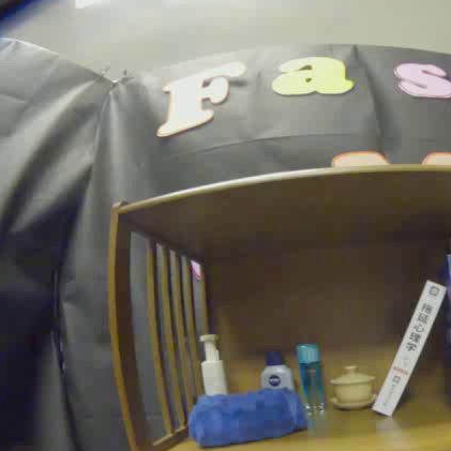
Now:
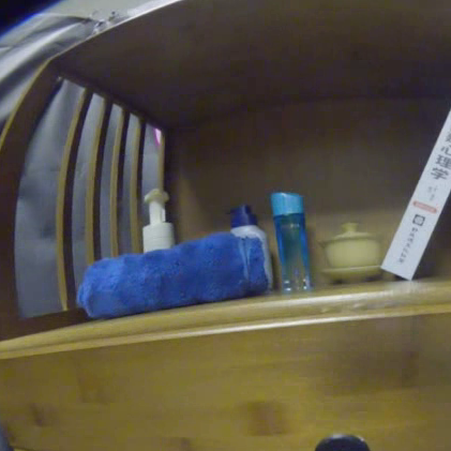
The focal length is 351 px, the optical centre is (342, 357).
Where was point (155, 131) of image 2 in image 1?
[196, 265]
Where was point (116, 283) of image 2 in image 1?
[220, 428]
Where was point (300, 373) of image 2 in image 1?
out of view
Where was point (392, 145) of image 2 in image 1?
[380, 292]
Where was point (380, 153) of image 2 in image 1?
[372, 300]
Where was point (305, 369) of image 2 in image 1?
out of view
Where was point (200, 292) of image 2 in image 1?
[271, 432]
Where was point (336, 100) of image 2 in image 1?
[339, 249]
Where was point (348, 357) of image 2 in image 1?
out of view
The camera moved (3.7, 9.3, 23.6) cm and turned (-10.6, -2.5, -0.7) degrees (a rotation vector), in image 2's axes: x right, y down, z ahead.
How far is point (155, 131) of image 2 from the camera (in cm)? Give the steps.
In image 1: (196, 265)
Lens distortion: too large to triangulate
Depth ≈ 40.3 cm
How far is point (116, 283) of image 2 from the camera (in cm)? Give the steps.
In image 1: (220, 428)
Lens distortion: too large to triangulate
Depth ≈ 23.8 cm
